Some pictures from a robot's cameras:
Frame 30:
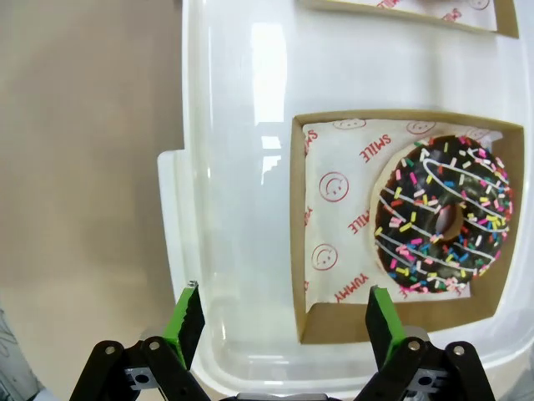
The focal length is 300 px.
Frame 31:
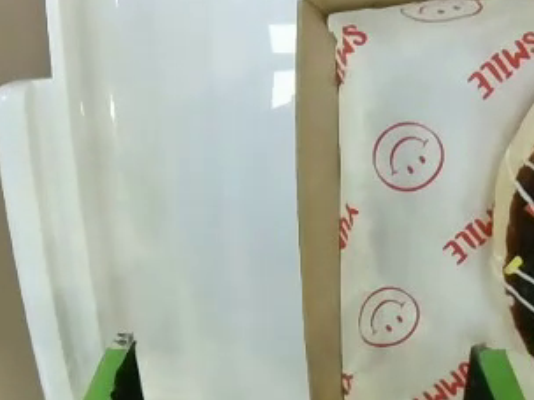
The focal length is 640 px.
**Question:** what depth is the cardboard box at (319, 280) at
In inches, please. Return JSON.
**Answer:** {"estimate_in": 6.2}

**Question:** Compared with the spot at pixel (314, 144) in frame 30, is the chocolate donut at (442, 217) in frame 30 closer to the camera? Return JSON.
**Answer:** {"estimate": true}

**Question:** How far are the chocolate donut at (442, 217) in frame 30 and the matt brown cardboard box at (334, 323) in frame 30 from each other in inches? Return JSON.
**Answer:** {"estimate_in": 3.8}

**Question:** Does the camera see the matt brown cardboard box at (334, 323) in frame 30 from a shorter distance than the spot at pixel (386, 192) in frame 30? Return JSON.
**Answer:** {"estimate": false}

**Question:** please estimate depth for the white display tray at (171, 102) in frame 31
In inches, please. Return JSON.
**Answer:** {"estimate_in": 6.3}

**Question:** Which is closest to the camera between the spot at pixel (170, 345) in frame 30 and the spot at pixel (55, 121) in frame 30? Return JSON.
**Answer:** {"estimate": "spot at pixel (170, 345) in frame 30"}

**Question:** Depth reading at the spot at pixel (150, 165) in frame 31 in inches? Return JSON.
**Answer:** {"estimate_in": 6.4}

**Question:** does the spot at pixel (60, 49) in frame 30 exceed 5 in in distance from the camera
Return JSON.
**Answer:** {"estimate": true}

